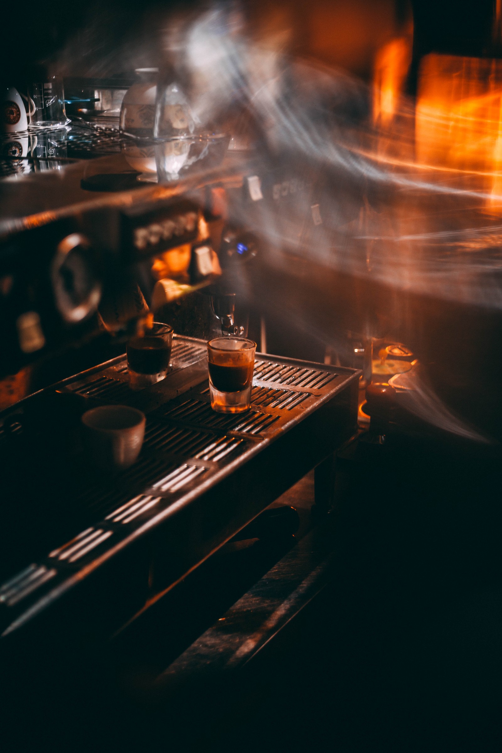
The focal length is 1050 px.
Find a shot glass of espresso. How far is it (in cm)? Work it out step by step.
Pixel: (230, 373)
Endpoints: (229, 413), (232, 337)
Size in the image = sqrt((232 - 229)**2 + (413 - 337)**2) = 76 px
Real size ~ 7.3 cm
Distance = focal length * real size / size in the image = 1050 * 7.3 / 76 = 100.9 cm
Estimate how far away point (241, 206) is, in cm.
90.9
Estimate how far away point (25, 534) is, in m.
0.814
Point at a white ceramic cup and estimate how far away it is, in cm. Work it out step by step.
Pixel: (114, 435)
Endpoints: (110, 470), (117, 405)
Size in the image = sqrt((117 - 110)**2 + (470 - 405)**2) = 65 px
Real size ~ 5.6 cm
Distance = focal length * real size / size in the image = 1050 * 5.6 / 65 = 90.5 cm
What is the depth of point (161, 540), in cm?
84.1
